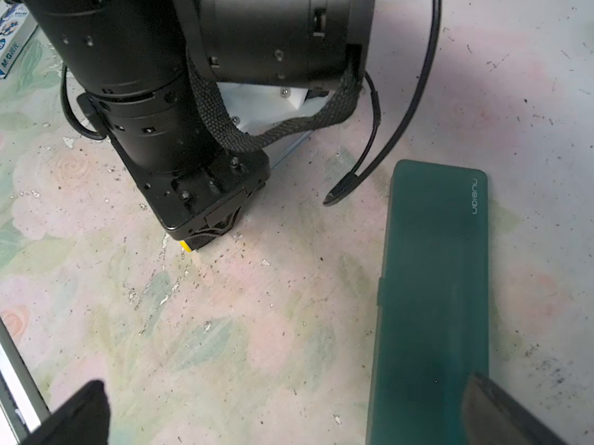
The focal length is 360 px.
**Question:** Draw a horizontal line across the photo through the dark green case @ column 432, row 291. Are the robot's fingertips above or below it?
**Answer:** below

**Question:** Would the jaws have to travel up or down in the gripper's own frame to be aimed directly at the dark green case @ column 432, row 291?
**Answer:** down

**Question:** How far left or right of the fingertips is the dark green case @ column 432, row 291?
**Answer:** 10 cm right

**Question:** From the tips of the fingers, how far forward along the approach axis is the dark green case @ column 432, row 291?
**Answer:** about 13 cm

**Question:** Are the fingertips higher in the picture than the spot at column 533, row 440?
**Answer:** yes

